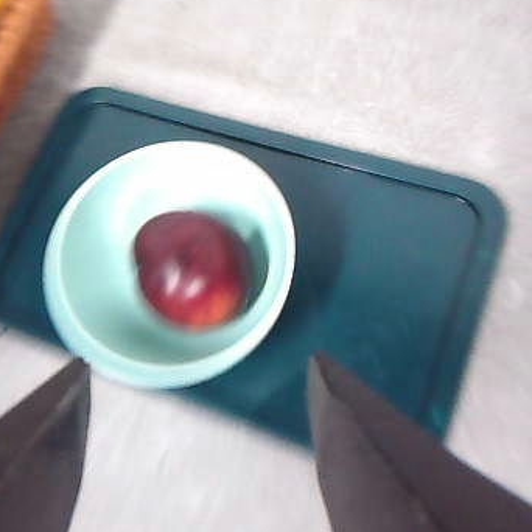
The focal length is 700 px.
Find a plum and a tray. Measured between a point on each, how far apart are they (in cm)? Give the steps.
Plum: at (192, 268), depth: about 33.0 cm
Tray: at (402, 291), depth: about 36.0 cm
Difference across the image: about 10.9 cm
Depth difference = 36.0 - 33.0 = 3.0 cm
Total distance = sqrt(difference across the image^2 + depth difference^2) = sqrt(10.9^2 + 3.0^2) = 11.3 cm
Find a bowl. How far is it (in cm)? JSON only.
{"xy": [94, 291], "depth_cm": 36.3}
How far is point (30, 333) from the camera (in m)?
0.395
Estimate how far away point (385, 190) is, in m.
0.382
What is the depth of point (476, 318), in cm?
34.6
